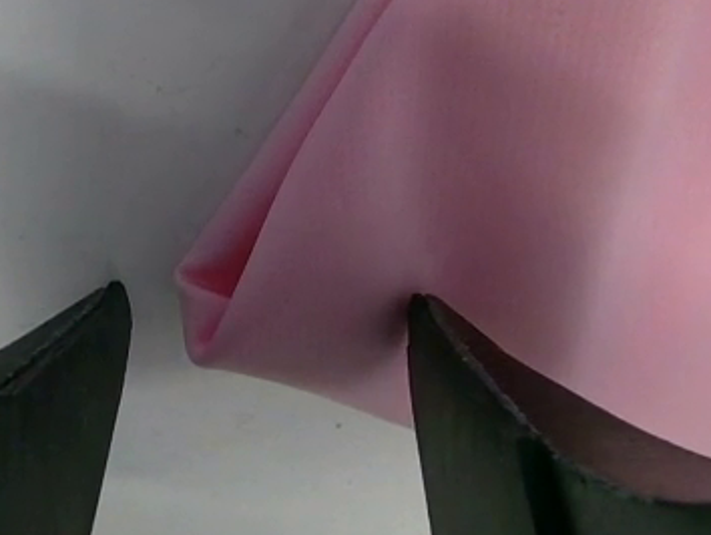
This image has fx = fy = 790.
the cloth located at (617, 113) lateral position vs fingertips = 6.2 centimetres right
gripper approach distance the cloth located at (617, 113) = 2.1 centimetres
